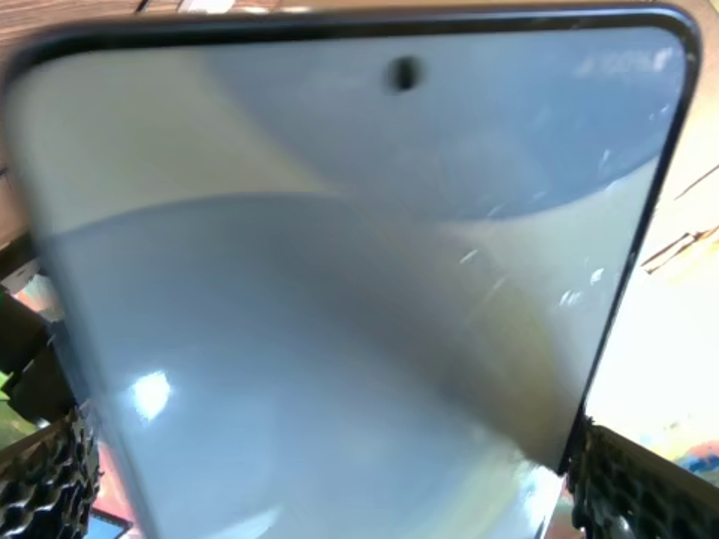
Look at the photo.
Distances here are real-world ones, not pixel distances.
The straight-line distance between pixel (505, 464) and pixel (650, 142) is 0.07m.
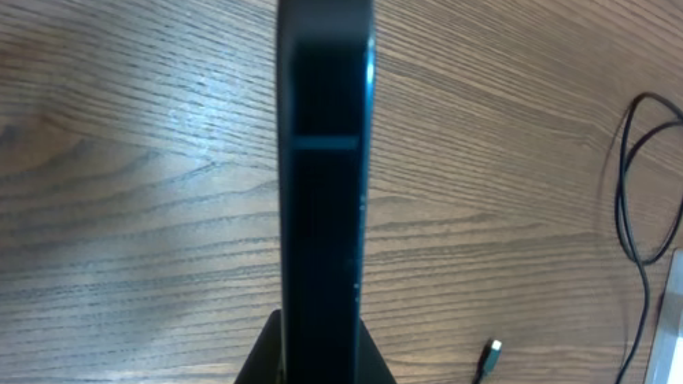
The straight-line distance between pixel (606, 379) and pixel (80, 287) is 0.56m.
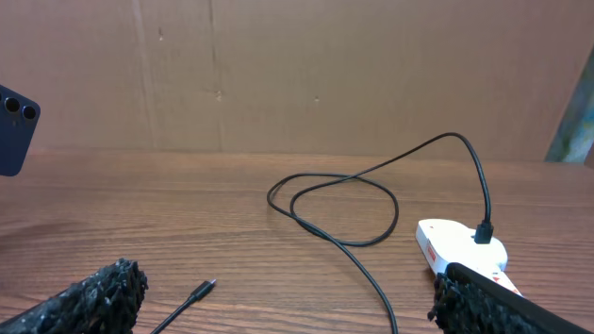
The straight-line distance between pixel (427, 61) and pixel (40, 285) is 0.64m.
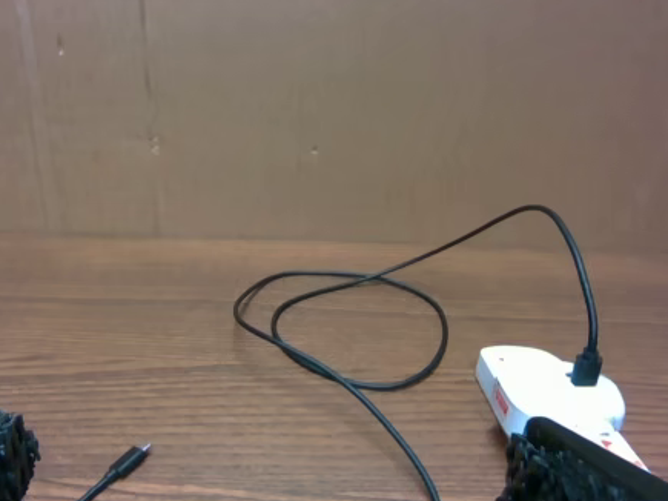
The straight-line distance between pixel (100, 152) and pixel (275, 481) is 0.45m.
